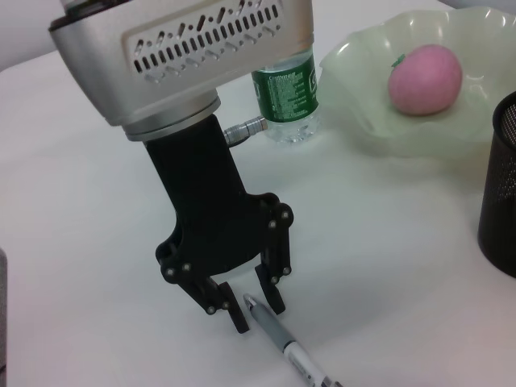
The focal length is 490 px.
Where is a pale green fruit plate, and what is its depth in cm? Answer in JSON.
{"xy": [363, 105], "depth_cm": 49.2}
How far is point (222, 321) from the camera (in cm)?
34.6
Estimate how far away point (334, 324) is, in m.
0.327
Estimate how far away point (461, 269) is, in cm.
34.0
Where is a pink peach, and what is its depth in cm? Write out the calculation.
Position in the image: (425, 79)
Opposite edges: (389, 80), (462, 80)
Size in pixels = 462 − 389 = 73 px
Real size ≈ 6.4 cm
Depth = focal length × real size / size in pixels = 490 × 6.4 / 73 = 43.0 cm
